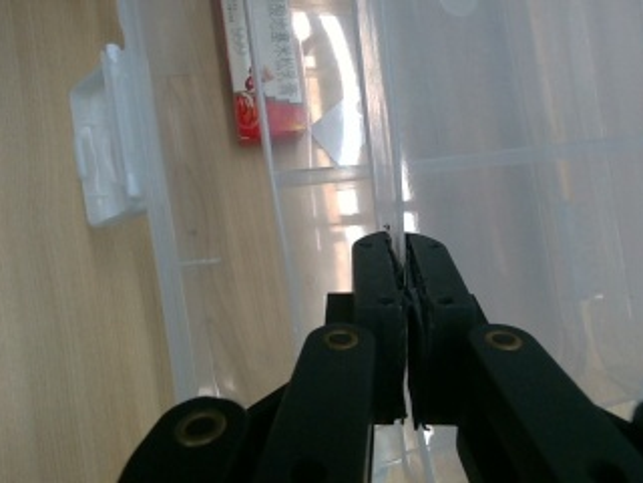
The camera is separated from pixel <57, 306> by 26cm.
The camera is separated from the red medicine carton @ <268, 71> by 25cm.
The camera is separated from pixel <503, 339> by 7cm.
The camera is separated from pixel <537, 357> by 7cm.
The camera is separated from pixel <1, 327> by 25cm.
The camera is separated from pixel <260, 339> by 28cm.
